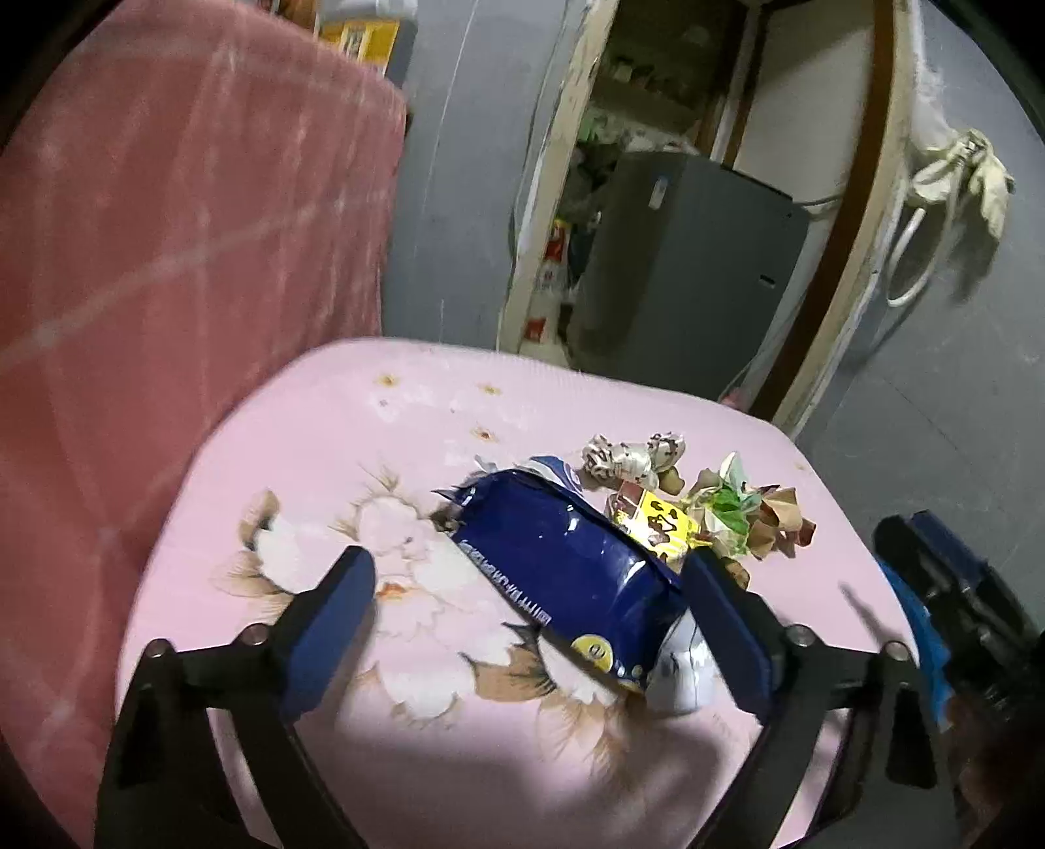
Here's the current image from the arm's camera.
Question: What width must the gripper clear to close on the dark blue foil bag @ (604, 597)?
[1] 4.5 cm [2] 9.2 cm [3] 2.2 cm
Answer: 1

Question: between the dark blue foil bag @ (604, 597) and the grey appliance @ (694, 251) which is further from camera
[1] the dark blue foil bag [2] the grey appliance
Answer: 2

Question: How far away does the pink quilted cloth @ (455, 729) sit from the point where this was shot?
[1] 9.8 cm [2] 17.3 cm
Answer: 1

